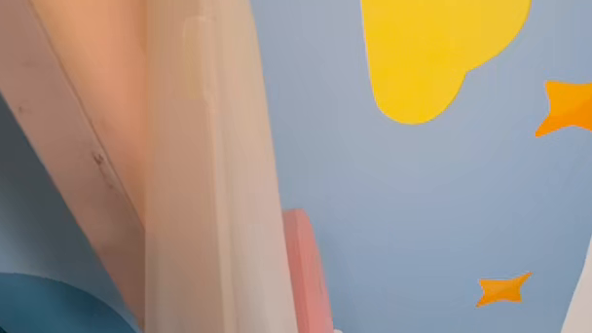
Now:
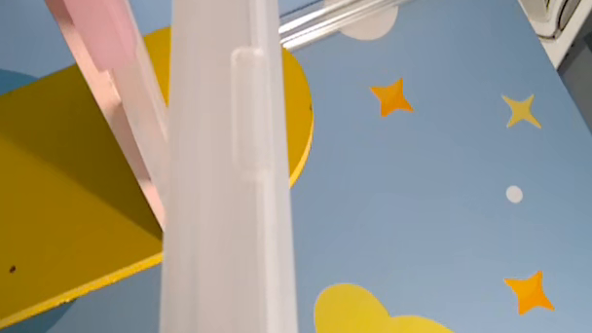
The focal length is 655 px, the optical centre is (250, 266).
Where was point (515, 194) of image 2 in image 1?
out of view
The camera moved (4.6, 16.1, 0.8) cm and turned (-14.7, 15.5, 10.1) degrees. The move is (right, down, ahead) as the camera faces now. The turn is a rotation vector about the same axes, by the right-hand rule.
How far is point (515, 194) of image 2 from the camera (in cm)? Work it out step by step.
In image 1: out of view, so can't triangulate
Depth by eye ~ 85.3 cm
